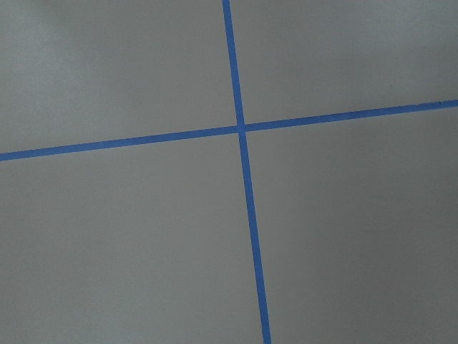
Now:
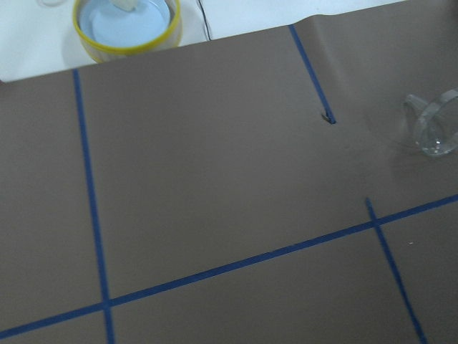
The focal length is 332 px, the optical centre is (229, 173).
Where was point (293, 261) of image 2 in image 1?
[437, 118]
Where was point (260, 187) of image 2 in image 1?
[413, 33]
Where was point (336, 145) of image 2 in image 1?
out of view
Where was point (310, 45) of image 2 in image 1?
out of view
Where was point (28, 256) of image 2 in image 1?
[162, 69]
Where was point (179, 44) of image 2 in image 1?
out of view
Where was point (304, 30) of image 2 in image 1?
out of view
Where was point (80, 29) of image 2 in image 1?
out of view
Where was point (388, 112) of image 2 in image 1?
out of view
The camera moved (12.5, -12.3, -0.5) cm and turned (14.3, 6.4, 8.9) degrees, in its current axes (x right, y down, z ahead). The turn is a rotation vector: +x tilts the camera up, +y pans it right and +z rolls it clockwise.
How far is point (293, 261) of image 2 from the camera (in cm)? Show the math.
Match in image 1: (437, 118)
Lens distortion: small
Corrected for the turn = (437, 118) rotated by (-14.3, -6.4, -8.9) degrees = (381, 176)
Parallax in x = 381 - 293 = 88 px
Pixels from centre = 381 - 229 = 152 px
Depth = (focal length · move right - pixels from centre · move ahead) / parallax = (332 · 12.5 - 152 · (-0.5)) / 88 = (4150 - (-76)) / 88 = 4226 / 88 = 48.0 cm
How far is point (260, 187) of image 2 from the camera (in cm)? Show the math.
Match in image 1: (413, 33)
Lens distortion: small
Corrected for the turn = (413, 33) rotated by (-14.3, -6.4, -8.9) degrees = (341, 107)
Parallax in x = 341 - 260 = 81 px
Pixels from centre = 341 - 229 = 112 px
Depth = (focal length · move right - pixels from centre · move ahead) / parallax = (332 · 12.5 - 112 · (-0.5)) / 81 = (4150 - (-56)) / 81 = 4206 / 81 = 51.9 cm
